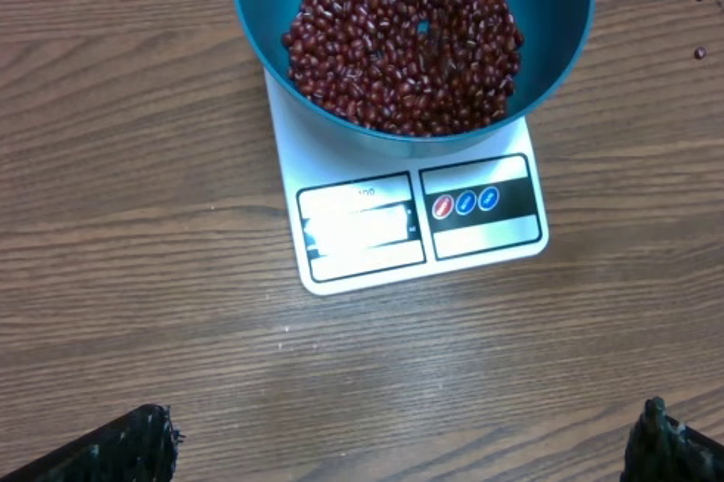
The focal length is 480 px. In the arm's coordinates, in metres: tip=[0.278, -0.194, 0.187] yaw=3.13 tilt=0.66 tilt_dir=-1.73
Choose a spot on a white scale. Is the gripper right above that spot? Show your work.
White scale: at (398, 220)
Spot straight below the gripper: (370, 383)
Error right in the picture ≈ 0.014 m
Error up in the picture ≈ 0.095 m
Picture right, in the arm's axes = (cos(yaw), sin(yaw)) = (cos(3.13), sin(3.13)) = (-1.000, 0.012)
Picture up, in the arm's axes = (-sin(yaw), cos(yaw)) = (-0.012, -1.000)
Move = error right × picture right + error up × picture up = 0.014 × (-1.000, 0.012) + 0.095 × (-0.012, -1.000) = (-0.015, -0.095) m
New position = tip + move = (0.278, -0.194) + (-0.015, -0.095) = (0.263, -0.289) m
Distance to move = √((-0.015)² + (-0.095)²) = 0.096 m
Lined up (within 0.02 m)? 0.096 ≥ 0.02, so no
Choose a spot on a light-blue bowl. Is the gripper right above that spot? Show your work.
Light-blue bowl: at (552, 19)
Spot straight below the gripper: (370, 383)
Error right in the picture ≈ 0.089 m
Error up in the picture ≈ 0.190 m
Picture right, in the arm's axes = (cos(yaw), sin(yaw)) = (cos(3.13), sin(3.13)) = (-1.000, 0.012)
Picture up, in the arm's axes = (-sin(yaw), cos(yaw)) = (-0.012, -1.000)
Move = error right × picture right + error up × picture up = 0.089 × (-1.000, 0.012) + 0.190 × (-0.012, -1.000) = (-0.091, -0.189) m
New position = tip + move = (0.278, -0.194) + (-0.091, -0.189) = (0.187, -0.383) m
Distance to move = √((-0.091)² + (-0.189)²) = 0.210 m
Lined up (within 0.02 m)? 0.210 ≥ 0.02, so no
